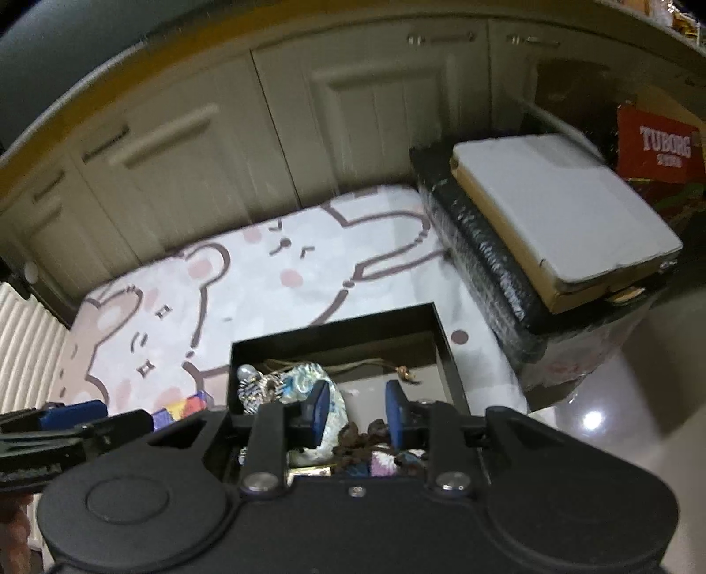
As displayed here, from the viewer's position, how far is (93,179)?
0.397 meters

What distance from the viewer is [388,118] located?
449mm

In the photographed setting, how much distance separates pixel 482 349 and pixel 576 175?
238 millimetres

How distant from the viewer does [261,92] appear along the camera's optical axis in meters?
0.382

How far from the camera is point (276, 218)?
0.552 m

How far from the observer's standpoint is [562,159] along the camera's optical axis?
325 mm

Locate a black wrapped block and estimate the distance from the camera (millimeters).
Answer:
(485, 274), 316 millimeters

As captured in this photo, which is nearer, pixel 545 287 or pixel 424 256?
pixel 545 287

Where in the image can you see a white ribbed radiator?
[26, 353]

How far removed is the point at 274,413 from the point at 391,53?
19.10 inches

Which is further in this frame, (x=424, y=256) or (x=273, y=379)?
(x=424, y=256)

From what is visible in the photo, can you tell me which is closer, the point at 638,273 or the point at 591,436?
the point at 638,273

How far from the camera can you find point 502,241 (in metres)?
0.314

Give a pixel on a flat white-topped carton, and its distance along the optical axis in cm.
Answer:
[561, 207], 27.3 cm

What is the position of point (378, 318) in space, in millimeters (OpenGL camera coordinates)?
(17, -12, -308)

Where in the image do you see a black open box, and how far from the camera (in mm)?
(446, 348), 270 mm

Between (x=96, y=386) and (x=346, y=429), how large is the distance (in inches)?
16.69

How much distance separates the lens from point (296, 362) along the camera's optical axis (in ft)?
1.102

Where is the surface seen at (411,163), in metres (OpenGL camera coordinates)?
(0.080, 0.219, -0.468)

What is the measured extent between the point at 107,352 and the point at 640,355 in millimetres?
932

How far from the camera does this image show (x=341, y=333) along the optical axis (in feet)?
1.043

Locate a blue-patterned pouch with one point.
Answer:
(308, 379)

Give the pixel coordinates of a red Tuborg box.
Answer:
[657,146]
